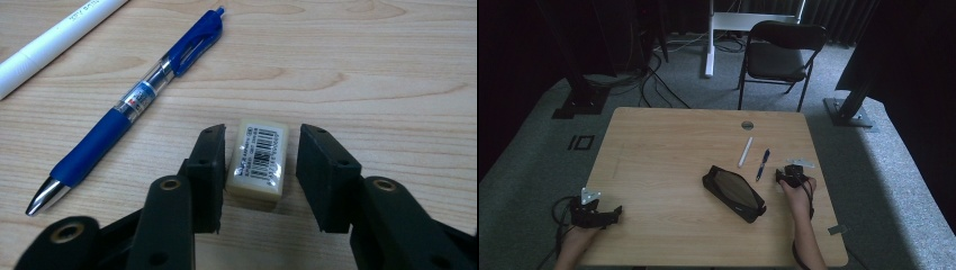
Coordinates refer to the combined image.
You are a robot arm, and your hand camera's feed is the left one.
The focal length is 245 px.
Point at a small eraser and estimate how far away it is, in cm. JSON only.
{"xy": [257, 158], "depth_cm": 10.0}
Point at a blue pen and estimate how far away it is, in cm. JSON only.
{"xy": [135, 102], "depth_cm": 12.0}
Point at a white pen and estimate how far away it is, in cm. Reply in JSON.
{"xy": [57, 41], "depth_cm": 14.5}
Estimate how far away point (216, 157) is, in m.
0.073
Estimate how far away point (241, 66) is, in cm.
14.2
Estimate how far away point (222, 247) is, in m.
0.096
